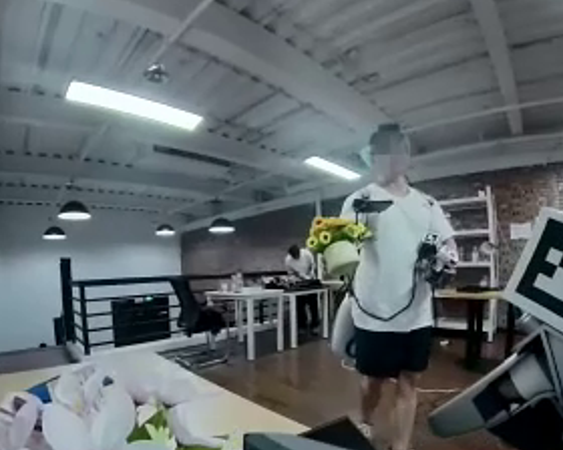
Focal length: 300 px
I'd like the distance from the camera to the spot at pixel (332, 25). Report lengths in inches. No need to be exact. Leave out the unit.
92
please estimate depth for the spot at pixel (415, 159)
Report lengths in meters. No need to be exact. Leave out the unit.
4.50
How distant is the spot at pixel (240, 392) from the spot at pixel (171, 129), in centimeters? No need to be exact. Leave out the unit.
318
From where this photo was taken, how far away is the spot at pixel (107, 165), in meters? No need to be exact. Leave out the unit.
4.42
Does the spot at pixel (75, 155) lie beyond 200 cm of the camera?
Yes
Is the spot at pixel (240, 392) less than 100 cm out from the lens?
No
